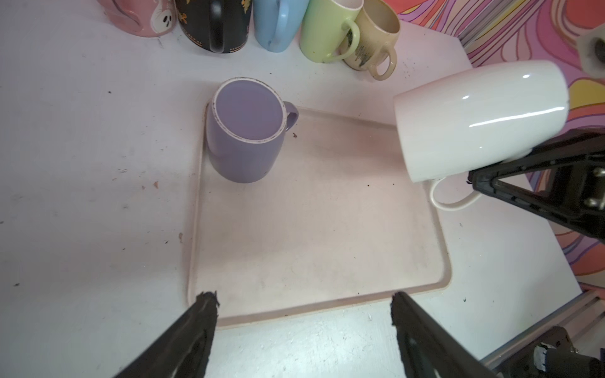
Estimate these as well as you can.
Suppose an object were set at the exact midpoint of the light green mug at column 328, row 21 and the white mug at column 473, row 120. Would it show up left of the light green mug at column 328, row 21 in the image?
(a) yes (b) no

(b)

A cursor meant for the beige mug at column 379, row 42 was placed on the purple mug at column 250, row 118 by mistake. Which direction, as seen in this photo, corrects it: left or right?
(a) left (b) right

(b)

In a left-right flipped copy of this picture, which side would the light green mug at column 328, row 21 be on relative to the white mug at column 473, row 120, right or left?
(a) right (b) left

(a)

From the camera's view, is it untrue that the purple mug at column 250, row 118 is not to the left of the beige mug at column 379, row 42?
(a) no (b) yes

(b)

